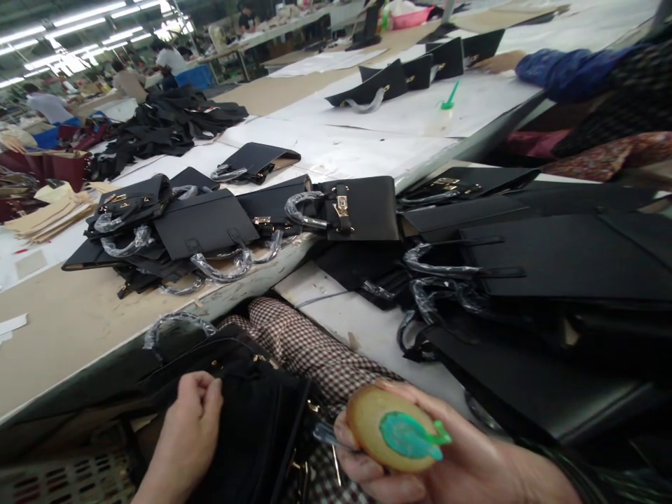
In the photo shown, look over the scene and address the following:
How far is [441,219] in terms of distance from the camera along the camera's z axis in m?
0.517

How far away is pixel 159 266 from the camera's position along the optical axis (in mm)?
345

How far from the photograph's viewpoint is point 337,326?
496 millimetres

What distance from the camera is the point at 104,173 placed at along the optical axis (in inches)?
27.88

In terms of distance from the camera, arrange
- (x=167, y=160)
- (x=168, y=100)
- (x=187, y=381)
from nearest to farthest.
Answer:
(x=187, y=381), (x=167, y=160), (x=168, y=100)

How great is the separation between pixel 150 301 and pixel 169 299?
48mm

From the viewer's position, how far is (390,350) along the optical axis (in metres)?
0.479

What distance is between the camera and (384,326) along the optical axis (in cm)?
51.0

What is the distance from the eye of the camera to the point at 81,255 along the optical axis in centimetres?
32.4

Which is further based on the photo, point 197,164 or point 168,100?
point 168,100

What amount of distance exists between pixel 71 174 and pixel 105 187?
7.43 inches

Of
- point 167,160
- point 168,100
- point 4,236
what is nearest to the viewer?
point 4,236

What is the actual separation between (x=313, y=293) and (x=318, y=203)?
0.279 m

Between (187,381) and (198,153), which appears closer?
(187,381)

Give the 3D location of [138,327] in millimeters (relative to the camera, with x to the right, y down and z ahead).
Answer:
(-377, 199, 327)

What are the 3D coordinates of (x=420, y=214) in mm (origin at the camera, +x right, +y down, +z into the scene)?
(158, -101, 525)

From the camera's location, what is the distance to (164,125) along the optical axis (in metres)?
0.861

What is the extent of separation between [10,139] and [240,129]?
51.55 inches

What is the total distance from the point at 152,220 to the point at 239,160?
43.1 centimetres

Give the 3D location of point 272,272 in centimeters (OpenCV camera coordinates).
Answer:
(-14.8, 6.5, 49.4)

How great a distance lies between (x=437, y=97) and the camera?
937 millimetres

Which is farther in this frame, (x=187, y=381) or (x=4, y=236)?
(x=4, y=236)

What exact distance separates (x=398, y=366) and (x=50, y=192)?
134.1 centimetres
